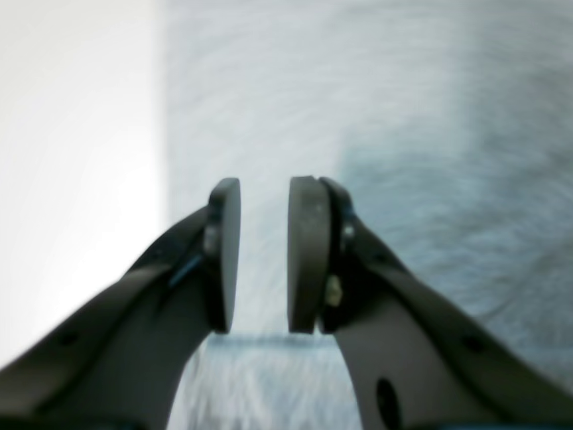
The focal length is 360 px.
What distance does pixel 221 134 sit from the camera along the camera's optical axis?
21.0 cm

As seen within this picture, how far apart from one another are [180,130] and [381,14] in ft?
0.466

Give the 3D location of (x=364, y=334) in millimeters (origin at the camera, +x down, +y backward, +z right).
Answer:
(28, -85, 18)

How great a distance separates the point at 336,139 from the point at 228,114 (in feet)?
0.212

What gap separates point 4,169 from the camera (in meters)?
0.206

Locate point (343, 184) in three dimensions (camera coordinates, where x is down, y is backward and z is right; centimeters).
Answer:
(-1.7, -20.7, 3.2)

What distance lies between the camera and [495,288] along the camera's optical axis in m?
0.206

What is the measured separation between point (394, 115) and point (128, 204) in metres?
0.164

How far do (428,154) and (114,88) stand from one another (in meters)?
0.189

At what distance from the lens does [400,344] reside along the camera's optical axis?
0.070 meters

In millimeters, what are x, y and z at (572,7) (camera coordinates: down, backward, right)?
(-132, -232, 182)

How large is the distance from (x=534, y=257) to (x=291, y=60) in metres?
0.182

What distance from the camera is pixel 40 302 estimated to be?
20.1cm

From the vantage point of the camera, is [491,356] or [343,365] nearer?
[491,356]

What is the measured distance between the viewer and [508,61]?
0.731 ft

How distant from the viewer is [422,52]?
0.222 m

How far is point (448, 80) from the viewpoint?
21.9 centimetres

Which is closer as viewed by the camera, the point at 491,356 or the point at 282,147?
the point at 491,356

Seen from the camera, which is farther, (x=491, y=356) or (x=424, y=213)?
(x=424, y=213)

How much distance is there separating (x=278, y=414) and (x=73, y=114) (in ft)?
0.688

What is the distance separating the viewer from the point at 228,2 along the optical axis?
21.8cm
